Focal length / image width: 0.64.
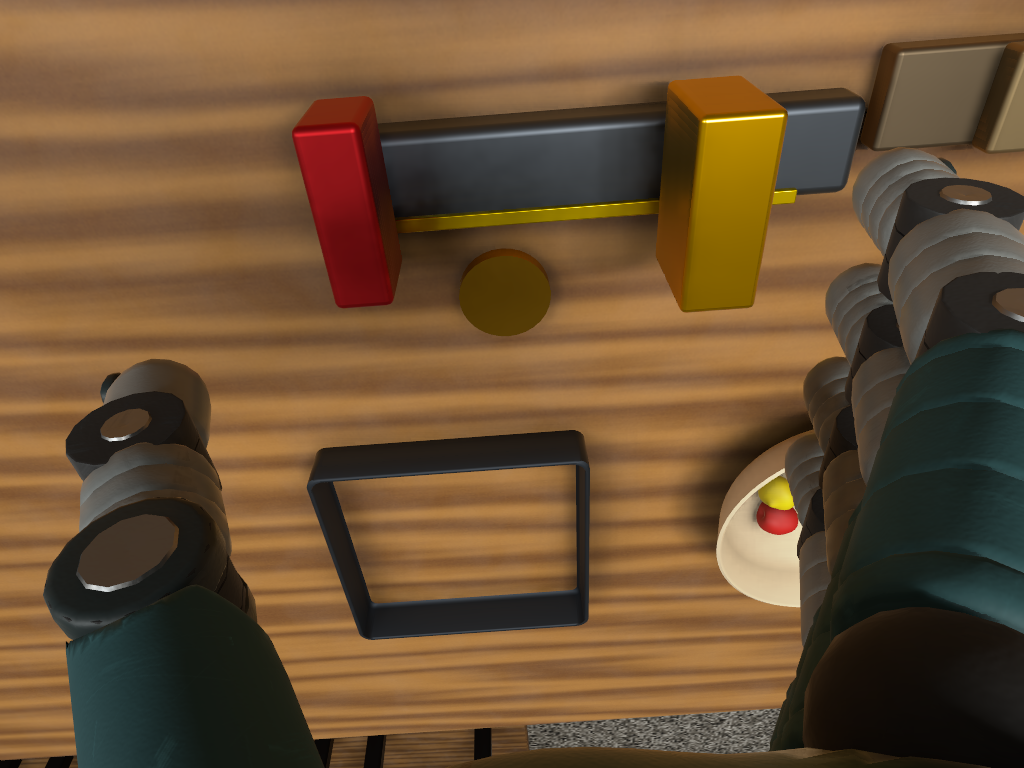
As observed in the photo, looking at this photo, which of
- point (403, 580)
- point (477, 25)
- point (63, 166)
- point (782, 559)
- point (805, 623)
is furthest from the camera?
point (403, 580)

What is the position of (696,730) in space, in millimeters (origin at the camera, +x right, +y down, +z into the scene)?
(705, 1324, 2528)

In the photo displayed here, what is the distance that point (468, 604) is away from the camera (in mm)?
599

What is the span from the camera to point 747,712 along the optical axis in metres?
2.46

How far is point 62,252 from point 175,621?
38.9 cm

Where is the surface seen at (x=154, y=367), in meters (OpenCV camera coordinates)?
(-0.073, -0.003, 0.136)

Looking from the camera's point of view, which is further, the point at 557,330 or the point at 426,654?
the point at 426,654

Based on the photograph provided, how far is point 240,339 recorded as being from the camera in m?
0.43

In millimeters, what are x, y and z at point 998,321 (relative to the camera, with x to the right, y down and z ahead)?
(52, -7, 71)

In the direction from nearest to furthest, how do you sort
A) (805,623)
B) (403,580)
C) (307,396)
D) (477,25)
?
1. (805,623)
2. (477,25)
3. (307,396)
4. (403,580)

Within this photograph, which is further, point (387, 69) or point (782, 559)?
point (782, 559)

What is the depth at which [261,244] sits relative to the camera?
0.39 m

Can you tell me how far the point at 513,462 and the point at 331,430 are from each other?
0.13 metres

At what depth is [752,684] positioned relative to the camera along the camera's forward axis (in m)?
0.71

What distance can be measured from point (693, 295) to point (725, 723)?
8.749ft

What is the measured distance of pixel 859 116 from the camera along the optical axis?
334mm

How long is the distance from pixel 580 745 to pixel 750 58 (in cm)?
273.3

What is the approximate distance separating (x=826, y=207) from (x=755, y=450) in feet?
0.63

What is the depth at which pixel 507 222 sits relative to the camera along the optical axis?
357 mm

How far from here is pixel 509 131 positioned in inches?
13.09

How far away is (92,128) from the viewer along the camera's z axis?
346mm

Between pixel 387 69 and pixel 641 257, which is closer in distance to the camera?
pixel 387 69

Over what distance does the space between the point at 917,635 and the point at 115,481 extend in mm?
112
